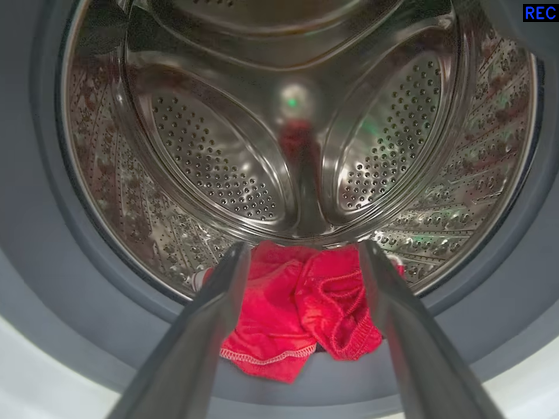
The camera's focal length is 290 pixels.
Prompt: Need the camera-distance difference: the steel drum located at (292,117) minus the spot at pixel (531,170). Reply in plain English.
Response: About 284 millimetres further away.

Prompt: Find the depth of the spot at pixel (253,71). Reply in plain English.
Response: I'd estimate 419 millimetres.

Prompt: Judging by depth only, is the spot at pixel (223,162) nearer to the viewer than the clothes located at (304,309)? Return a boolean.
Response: false

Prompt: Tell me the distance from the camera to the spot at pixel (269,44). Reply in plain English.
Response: Somewhere near 392 millimetres.

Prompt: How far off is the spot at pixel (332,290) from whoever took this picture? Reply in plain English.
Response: Maybe 252 millimetres.

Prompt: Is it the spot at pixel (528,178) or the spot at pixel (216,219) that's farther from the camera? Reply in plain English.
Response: Farther: the spot at pixel (216,219)

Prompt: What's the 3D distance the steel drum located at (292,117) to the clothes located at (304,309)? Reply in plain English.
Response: About 308 millimetres, straight-line.

